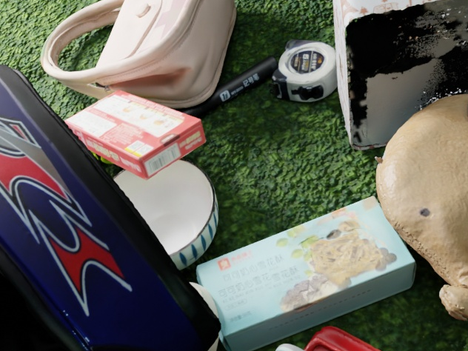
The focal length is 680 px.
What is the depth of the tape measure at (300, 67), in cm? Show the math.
Edge pixels: (272, 75), (336, 75)
Physical span ≈ 6.9 cm
Apparent span = 336 - 272 = 64 px
Depth = focal length × physical span / apparent span = 680 × 6.9 / 64 = 73.3 cm
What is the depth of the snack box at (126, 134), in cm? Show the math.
Edge pixels: (64, 120), (205, 142)
Physical span ≈ 14.2 cm
Apparent span = √((205 - 64)² + (142 - 120)²) = 143 px
Depth = focal length × physical span / apparent span = 680 × 14.2 / 143 = 67.5 cm
